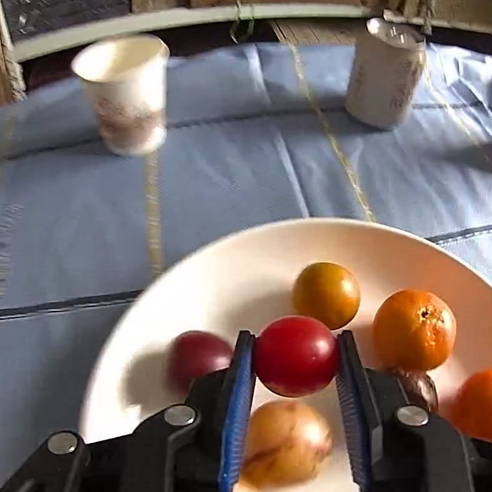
more remote of the paper cup near (141, 130) and the red fruit near (196, 354)	paper cup
range the paper cup near (141, 130) to the red tomato near (294, 351) (cm)	25
distance the white plate near (235, 283) to the red fruit near (196, 354) (cm)	6
